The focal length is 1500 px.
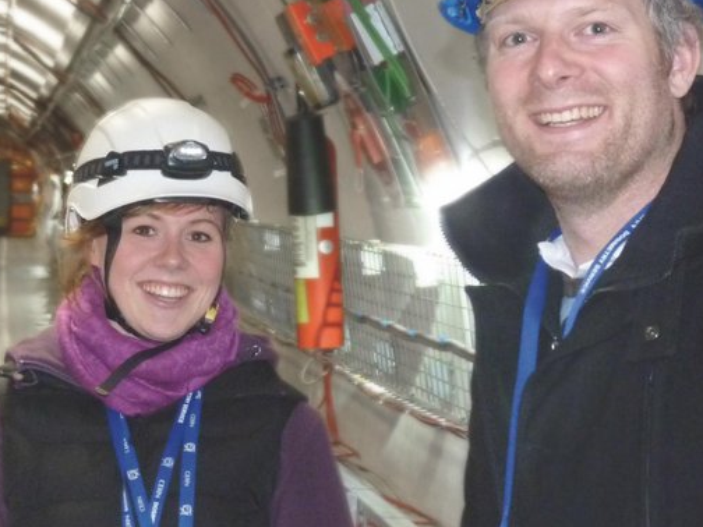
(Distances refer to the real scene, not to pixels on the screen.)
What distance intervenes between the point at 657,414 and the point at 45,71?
13.7 m

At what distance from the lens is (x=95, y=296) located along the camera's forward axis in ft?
6.71

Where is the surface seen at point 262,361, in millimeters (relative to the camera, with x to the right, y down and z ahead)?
(-123, 137, 2077)

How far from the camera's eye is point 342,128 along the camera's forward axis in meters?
5.78

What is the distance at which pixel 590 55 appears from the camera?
154 centimetres

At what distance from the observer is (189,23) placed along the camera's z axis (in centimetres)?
742

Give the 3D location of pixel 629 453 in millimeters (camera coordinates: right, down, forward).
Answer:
(256, 176, 1399)

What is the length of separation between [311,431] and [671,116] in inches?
28.0

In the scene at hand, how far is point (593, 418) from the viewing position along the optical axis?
1445 mm

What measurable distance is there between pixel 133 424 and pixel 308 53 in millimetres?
3183

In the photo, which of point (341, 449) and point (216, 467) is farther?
point (341, 449)

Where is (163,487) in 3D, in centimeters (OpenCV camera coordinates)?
(-24, 29, 192)

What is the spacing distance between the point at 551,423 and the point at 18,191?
33.2 meters

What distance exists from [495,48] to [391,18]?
114 inches

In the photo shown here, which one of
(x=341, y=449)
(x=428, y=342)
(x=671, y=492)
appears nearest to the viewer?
(x=671, y=492)

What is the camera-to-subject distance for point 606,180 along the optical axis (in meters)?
1.50

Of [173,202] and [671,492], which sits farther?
[173,202]

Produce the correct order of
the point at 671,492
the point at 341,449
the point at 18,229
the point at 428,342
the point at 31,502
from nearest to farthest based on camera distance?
1. the point at 671,492
2. the point at 31,502
3. the point at 428,342
4. the point at 341,449
5. the point at 18,229

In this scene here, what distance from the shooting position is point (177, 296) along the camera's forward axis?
203 centimetres

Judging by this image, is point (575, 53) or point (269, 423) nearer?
point (575, 53)

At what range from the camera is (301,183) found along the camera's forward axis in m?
5.66

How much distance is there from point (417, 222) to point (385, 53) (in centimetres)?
77

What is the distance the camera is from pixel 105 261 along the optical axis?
2086 mm
